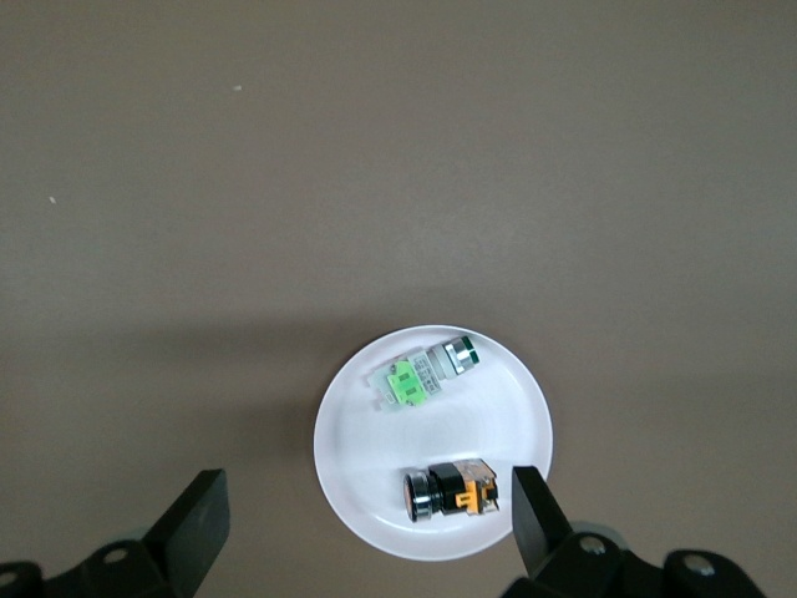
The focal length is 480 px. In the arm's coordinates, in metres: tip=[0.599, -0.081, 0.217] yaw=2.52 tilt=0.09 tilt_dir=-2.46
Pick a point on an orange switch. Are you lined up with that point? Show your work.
Orange switch: at (455, 490)
Where the gripper would land: (378, 373)
Error right in the picture ≈ 0.055 m
Error up in the picture ≈ -0.085 m
Picture right, in the arm's axes = (cos(yaw), sin(yaw)) = (cos(2.52), sin(2.52)) = (-0.813, 0.582)
Picture up, in the arm's axes = (-sin(yaw), cos(yaw)) = (-0.582, -0.813)
Move = error right * picture right + error up * picture up = 0.055 * (-0.813, 0.582) + (-0.085) * (-0.582, -0.813) = (0.005, 0.101) m
Goal = tip + move = (0.599, -0.081) + (0.005, 0.101) = (0.604, 0.020) m
Length of the move = sqrt(0.005^2 + 0.101^2) = 0.101 m
Lined up (within 0.02 m)? 0.101 >= 0.02, so no
